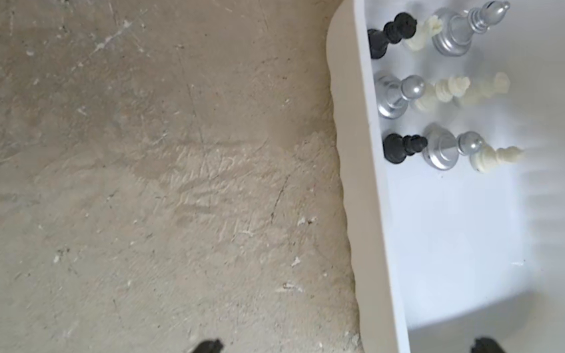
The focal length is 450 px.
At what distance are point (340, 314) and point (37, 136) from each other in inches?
6.71

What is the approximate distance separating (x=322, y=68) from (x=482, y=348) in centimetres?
19.7

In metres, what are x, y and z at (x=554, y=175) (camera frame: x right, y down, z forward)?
(0.179, 0.000, 0.274)

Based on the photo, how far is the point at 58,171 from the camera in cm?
22.1

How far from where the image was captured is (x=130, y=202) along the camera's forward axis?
229mm

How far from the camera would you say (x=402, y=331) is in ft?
0.637

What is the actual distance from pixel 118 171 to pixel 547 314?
0.269 m

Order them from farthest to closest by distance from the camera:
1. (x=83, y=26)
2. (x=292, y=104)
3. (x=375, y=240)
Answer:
(x=292, y=104) → (x=83, y=26) → (x=375, y=240)

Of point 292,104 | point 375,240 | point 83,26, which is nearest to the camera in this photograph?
point 375,240

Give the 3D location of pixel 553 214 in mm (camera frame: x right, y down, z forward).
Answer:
(179, 24, 277)

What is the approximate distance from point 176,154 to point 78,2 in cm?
8.3

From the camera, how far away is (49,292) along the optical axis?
0.219m

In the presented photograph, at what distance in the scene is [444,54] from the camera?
11.27 inches

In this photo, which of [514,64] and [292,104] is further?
[514,64]

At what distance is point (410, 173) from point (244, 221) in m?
0.106

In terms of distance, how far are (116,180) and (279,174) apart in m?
0.079

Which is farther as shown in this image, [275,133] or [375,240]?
[275,133]

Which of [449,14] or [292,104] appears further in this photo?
[449,14]

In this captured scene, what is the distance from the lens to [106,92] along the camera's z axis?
8.99 inches

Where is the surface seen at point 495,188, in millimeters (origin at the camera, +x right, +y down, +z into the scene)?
(147, 8, 294)

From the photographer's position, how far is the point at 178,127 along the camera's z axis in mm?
237

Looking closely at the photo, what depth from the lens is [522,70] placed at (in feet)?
0.933

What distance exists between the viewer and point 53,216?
0.722 ft
